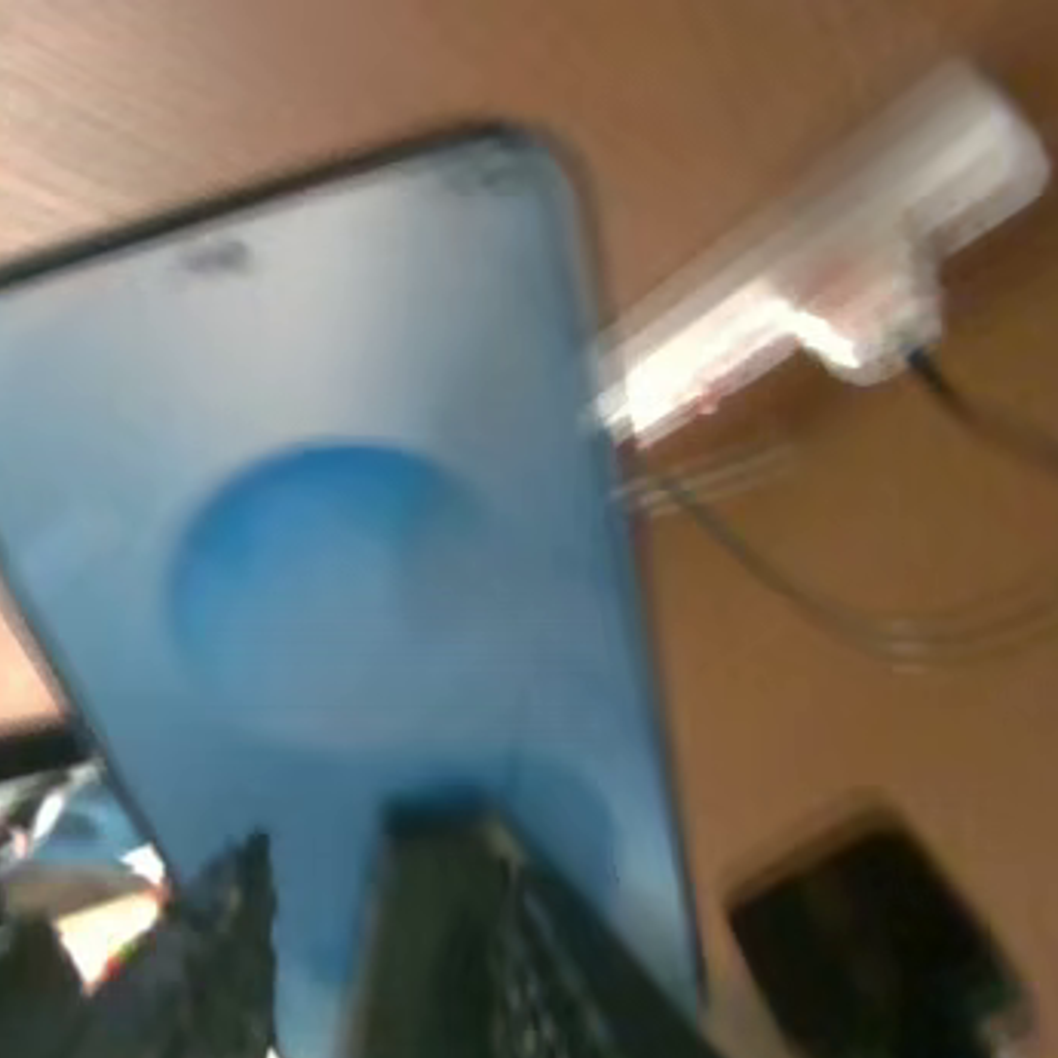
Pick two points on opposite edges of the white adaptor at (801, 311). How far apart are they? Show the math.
Physical size ≈ 25.3 cm
Edge pixels: (639, 440), (1031, 131)
Apparent size = √((1031 − 639)² + (440 − 131)²) = 499 px
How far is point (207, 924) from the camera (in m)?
0.08
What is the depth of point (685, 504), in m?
0.84
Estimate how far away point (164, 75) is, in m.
0.20
